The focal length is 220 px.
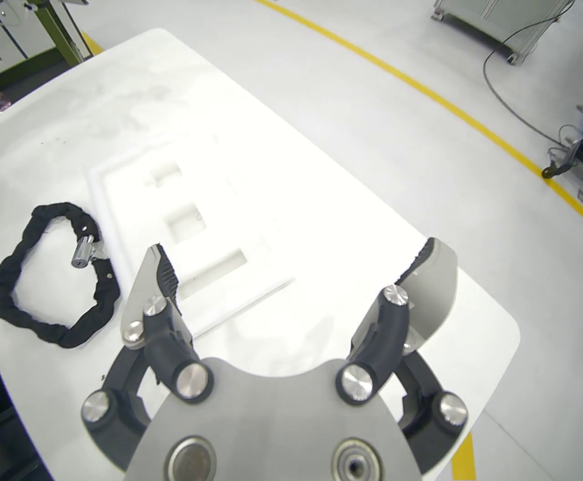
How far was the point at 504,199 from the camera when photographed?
1145 millimetres

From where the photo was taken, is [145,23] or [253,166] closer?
[253,166]

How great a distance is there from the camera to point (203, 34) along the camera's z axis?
165.0 centimetres

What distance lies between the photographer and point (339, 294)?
0.314 meters

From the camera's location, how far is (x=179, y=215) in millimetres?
320

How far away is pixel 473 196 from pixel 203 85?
1.422 m

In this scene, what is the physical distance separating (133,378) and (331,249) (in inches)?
11.54

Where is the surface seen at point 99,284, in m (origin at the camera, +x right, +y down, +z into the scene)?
(-0.239, 0.068, 0.288)

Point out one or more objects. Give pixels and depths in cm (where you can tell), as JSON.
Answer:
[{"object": "tray", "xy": [137, 182], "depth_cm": 33.4}, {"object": "chain lock", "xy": [104, 292]}]

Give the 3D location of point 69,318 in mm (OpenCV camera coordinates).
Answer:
(-292, 118, 296)

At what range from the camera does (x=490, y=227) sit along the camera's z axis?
3.521ft

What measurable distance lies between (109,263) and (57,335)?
0.347 feet

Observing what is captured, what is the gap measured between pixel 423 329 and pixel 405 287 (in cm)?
1.6

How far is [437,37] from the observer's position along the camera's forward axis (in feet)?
5.752

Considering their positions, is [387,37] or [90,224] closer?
[90,224]

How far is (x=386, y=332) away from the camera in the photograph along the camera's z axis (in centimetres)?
7.1

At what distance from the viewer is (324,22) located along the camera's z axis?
174.3 cm
